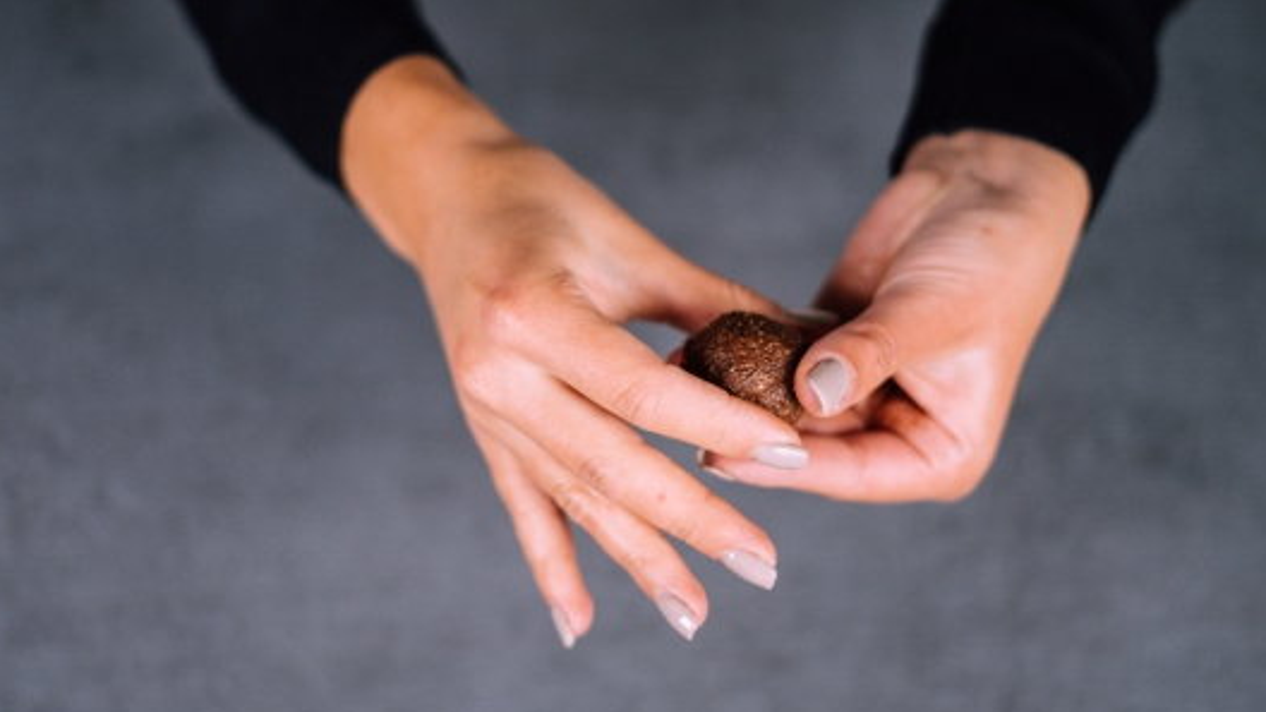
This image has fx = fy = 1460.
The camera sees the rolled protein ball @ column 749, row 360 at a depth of 31.8cm.
